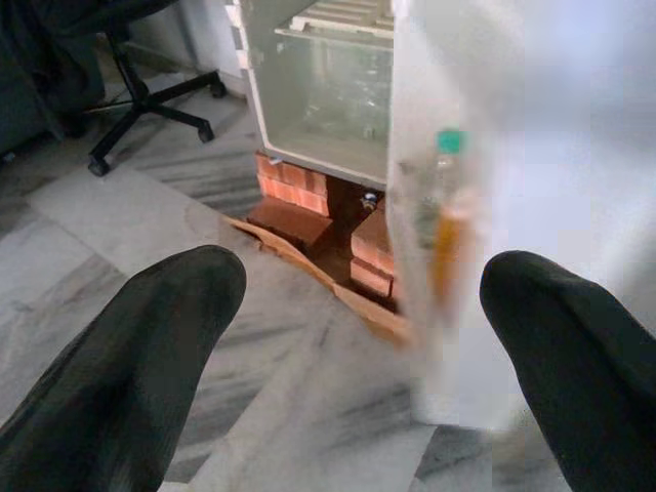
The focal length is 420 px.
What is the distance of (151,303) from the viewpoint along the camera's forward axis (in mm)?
68

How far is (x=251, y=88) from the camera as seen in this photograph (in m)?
0.789

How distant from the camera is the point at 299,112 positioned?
2.924 ft

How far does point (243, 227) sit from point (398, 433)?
549 millimetres

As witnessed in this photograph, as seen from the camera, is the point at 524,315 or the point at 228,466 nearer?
the point at 524,315

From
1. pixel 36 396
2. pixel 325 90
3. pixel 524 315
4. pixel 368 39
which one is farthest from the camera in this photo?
pixel 325 90

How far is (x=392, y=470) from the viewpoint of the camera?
67.0cm

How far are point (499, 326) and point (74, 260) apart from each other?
1117 mm

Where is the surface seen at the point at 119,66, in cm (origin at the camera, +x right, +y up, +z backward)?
(-62.1, 52.8, -121.4)

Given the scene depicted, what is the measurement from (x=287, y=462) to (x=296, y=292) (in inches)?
13.32

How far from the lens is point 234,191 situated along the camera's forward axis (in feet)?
3.664

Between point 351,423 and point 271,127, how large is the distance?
0.593m

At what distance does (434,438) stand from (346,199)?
52.6cm

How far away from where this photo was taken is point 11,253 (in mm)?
1026

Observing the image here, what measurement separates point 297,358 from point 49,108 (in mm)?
868

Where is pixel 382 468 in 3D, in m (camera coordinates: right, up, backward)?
(0.085, -0.363, -0.673)

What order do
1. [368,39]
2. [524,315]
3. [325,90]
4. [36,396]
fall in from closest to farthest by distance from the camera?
[36,396], [524,315], [368,39], [325,90]

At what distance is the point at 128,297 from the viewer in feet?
0.226

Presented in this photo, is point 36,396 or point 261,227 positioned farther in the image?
point 261,227

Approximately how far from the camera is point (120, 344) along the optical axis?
6.1 centimetres

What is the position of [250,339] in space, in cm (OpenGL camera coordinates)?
(-16.3, -19.2, -84.9)

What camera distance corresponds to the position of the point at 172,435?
73 mm

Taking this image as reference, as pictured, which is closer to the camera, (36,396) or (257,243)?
(36,396)
